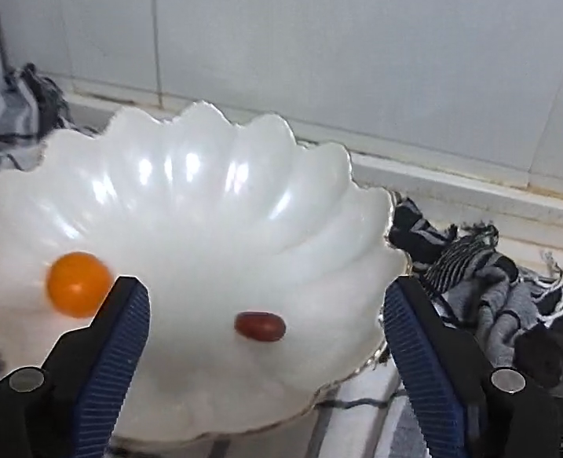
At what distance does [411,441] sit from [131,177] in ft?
0.940

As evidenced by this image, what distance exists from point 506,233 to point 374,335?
216mm

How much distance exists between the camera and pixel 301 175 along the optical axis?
1.264ft

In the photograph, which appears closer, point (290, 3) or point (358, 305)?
point (358, 305)

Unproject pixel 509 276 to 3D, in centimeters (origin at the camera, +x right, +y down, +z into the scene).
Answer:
(16.1, 3.8, 31.7)

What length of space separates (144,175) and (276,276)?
0.137 m

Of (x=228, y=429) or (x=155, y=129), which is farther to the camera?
(x=155, y=129)

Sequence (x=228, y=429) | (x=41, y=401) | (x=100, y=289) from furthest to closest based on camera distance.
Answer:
1. (x=100, y=289)
2. (x=228, y=429)
3. (x=41, y=401)

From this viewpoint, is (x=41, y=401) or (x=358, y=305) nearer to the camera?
(x=41, y=401)

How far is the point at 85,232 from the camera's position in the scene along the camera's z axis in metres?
0.354

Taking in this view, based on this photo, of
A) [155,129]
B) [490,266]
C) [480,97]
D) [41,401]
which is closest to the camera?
[41,401]

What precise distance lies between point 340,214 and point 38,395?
301 millimetres

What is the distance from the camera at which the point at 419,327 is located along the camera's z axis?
0.100 metres

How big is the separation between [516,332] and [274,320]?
15.4 cm

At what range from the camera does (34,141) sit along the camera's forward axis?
429 millimetres

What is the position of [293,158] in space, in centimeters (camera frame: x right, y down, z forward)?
(1.0, -5.7, 38.7)

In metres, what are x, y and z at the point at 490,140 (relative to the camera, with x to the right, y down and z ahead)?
(0.173, -0.068, 0.368)

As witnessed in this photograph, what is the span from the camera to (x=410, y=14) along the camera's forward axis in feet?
1.050

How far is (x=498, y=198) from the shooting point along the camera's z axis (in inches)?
15.14

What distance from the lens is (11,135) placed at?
0.414 meters

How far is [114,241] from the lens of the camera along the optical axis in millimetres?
359

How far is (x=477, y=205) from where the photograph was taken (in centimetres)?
39.4
